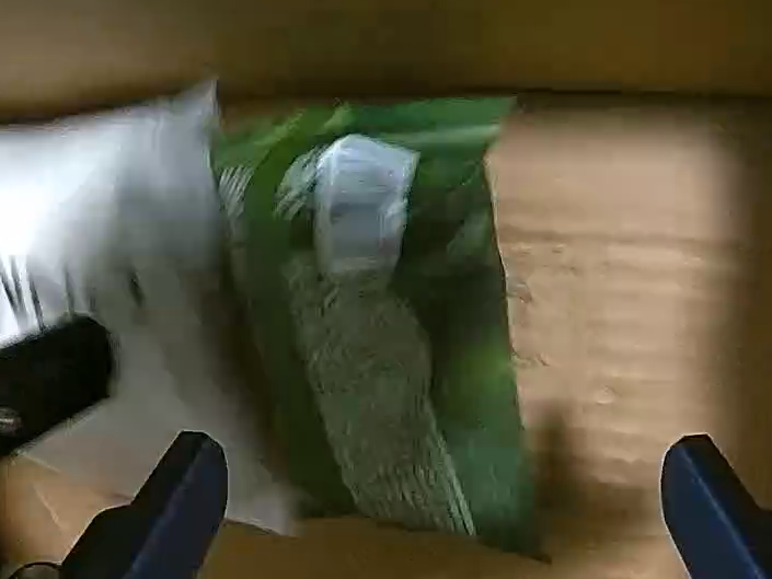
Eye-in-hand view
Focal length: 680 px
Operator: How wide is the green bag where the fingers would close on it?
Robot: 2.2 inches
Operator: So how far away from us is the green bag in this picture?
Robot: 5.4 inches
